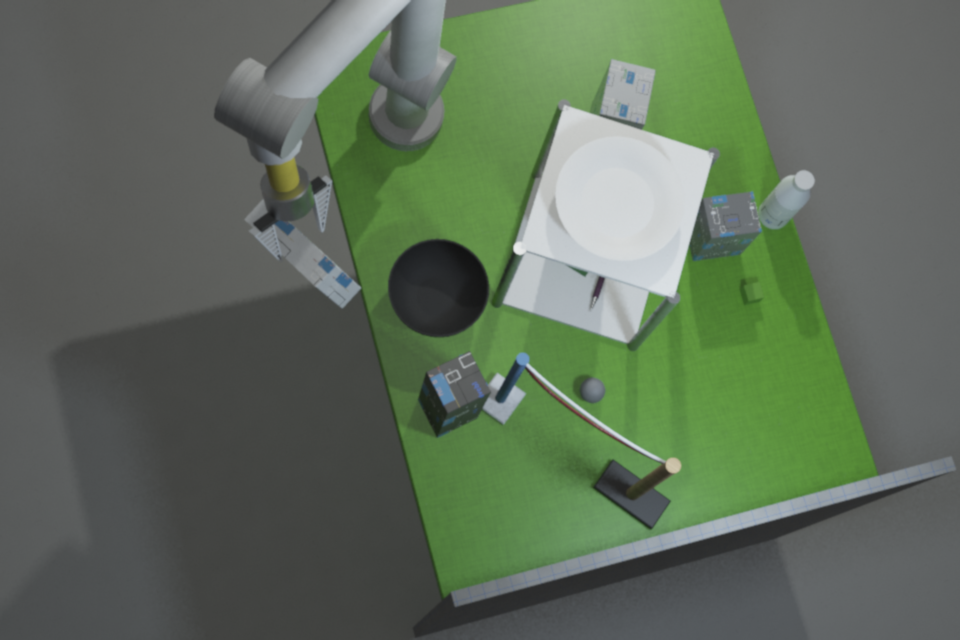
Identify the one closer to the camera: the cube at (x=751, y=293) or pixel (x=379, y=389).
the cube at (x=751, y=293)

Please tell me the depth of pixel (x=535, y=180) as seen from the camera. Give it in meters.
2.4 m

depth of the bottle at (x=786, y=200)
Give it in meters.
2.3 m

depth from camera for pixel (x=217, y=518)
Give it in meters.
2.8 m

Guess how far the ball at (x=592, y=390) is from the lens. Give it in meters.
2.2 m

